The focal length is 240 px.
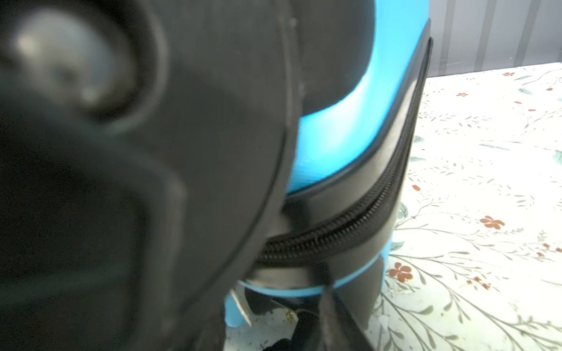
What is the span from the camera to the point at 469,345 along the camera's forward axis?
0.505 feet

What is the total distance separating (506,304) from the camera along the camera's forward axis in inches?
6.50

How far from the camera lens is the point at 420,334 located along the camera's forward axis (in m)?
0.16

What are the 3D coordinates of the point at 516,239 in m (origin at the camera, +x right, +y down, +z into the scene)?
(0.181, 0.046, 0.194)

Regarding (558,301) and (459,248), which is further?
(459,248)

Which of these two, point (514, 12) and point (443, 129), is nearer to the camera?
point (443, 129)

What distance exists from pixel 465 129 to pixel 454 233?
166mm

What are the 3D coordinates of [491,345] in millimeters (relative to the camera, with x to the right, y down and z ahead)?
(124, 94, 152)

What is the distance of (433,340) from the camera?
0.524ft

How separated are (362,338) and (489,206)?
0.22 metres

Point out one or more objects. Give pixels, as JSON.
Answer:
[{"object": "zipper", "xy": [344, 227]}, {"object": "big blurred wheel", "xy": [91, 118]}]

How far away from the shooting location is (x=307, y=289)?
8.9 centimetres

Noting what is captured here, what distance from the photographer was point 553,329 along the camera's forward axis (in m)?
0.15

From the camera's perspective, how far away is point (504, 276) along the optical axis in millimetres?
177

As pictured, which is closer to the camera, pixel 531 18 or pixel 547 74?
pixel 547 74

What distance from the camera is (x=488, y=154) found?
267mm

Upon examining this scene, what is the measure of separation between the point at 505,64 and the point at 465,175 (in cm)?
34.1

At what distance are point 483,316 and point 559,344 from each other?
33 mm
